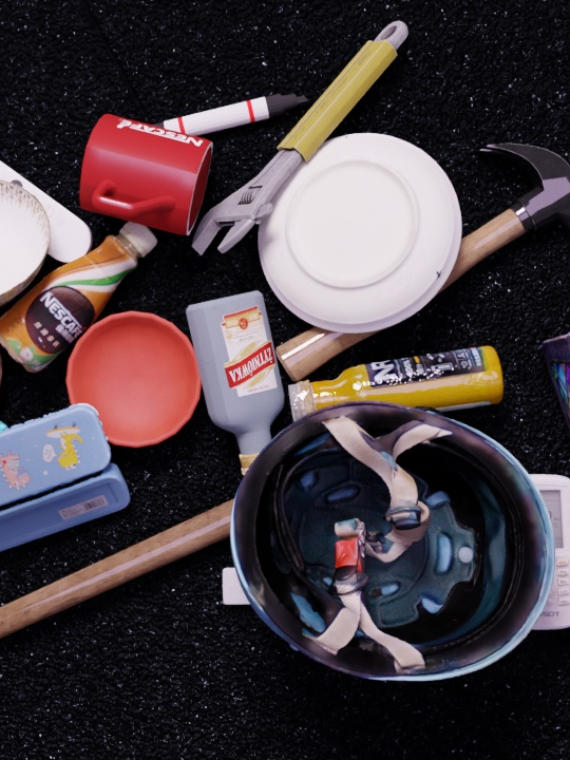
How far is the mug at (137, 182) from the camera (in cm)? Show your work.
Endpoints: (83, 159), (205, 190)
True size ≈ 10.9 cm
Size in pixels = √((205 − 83)² + (190 − 159)²) = 126 px
Focal length ≈ 970 px
Depth = focal length × true size ÷ size in pixels = 970 × 10.9 ÷ 126 = 83.9 cm
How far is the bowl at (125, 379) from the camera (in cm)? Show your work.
Endpoints: (133, 310), (133, 448)
True size ≈ 12.5 cm
Size in pixels = 448 − 310 = 138 px
Depth = focal length × true size ÷ size in pixels = 970 × 12.5 ÷ 138 = 87.9 cm
